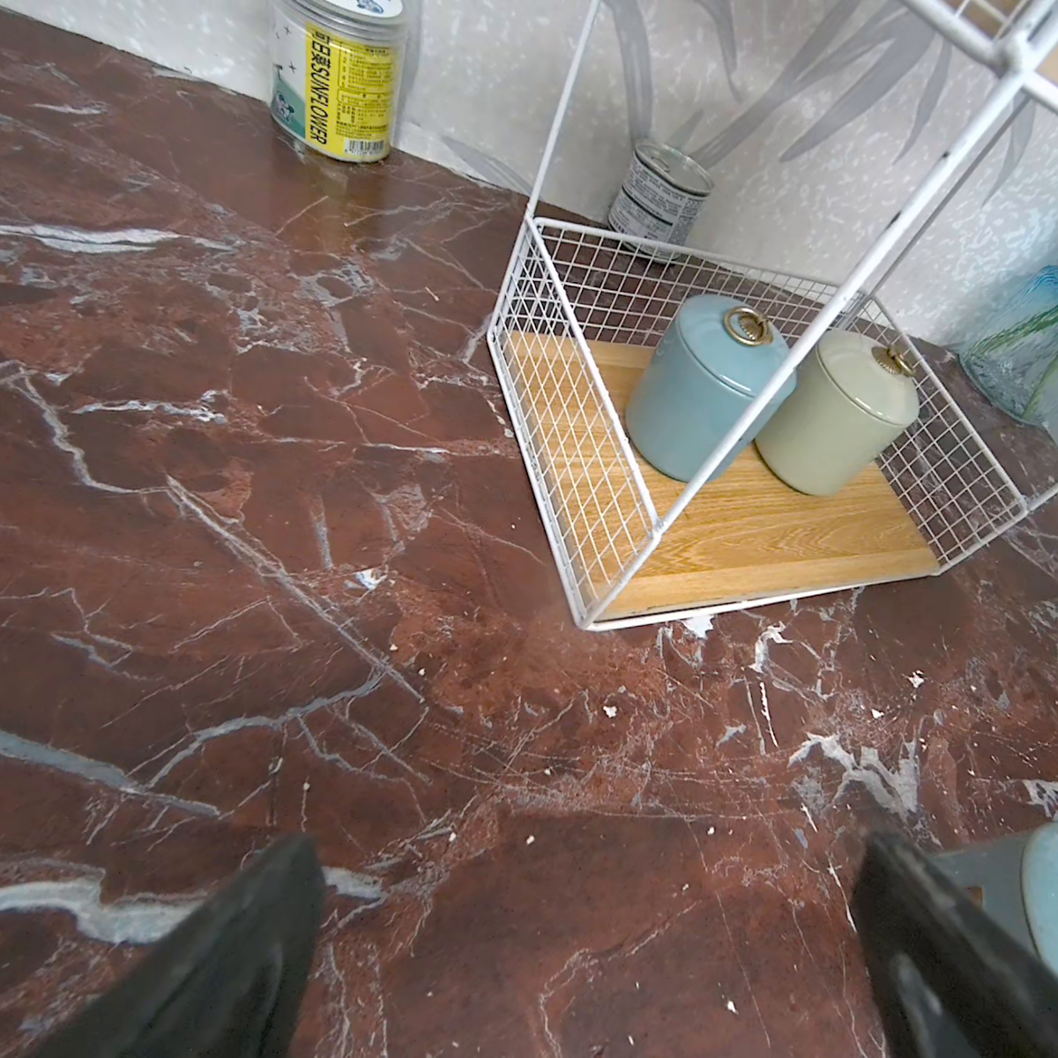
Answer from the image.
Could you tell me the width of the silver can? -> 66 mm
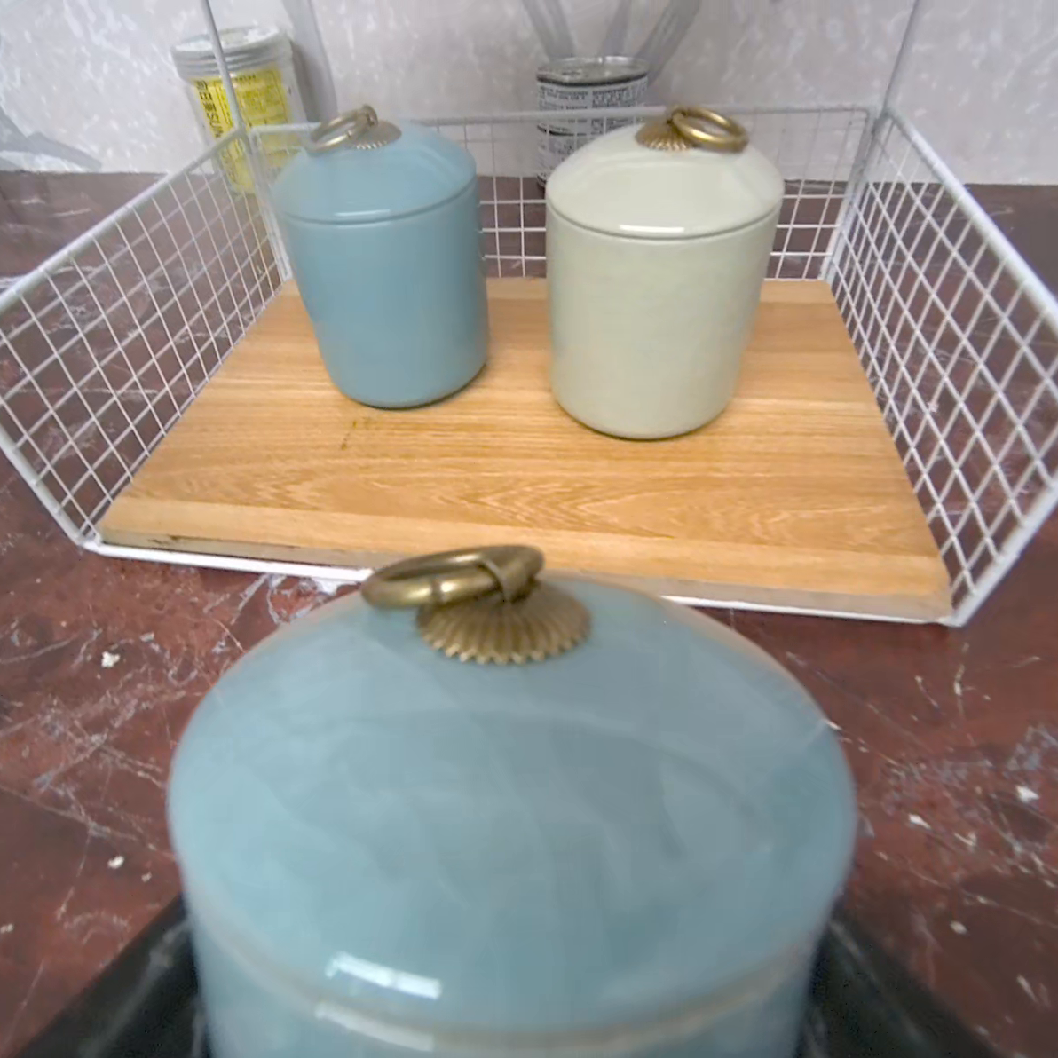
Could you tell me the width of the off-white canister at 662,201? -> 70 mm
